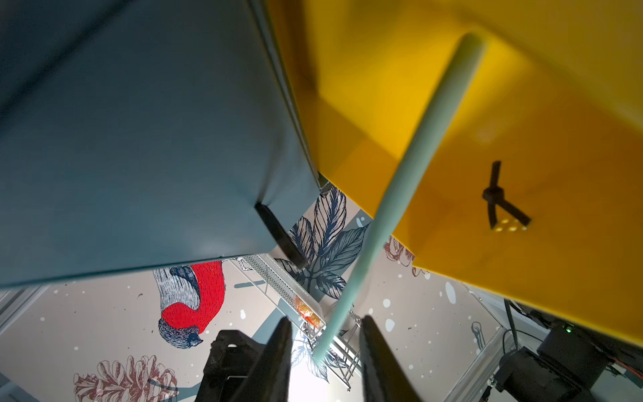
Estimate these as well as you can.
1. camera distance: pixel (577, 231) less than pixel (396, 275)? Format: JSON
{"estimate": true}
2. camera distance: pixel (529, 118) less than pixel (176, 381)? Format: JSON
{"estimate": true}
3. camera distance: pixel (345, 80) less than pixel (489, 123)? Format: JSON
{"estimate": false}
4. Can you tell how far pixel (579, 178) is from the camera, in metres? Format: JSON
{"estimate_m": 0.101}
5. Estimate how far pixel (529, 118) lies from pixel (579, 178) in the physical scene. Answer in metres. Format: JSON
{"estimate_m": 0.034}
